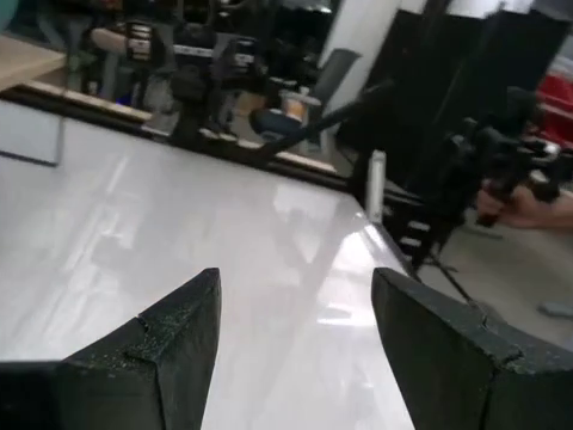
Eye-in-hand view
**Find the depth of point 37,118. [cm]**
61.5

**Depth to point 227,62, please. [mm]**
561

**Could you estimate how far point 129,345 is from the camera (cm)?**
6.2

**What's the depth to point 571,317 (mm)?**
2815

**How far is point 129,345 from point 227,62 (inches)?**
22.0

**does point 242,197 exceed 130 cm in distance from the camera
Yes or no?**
no

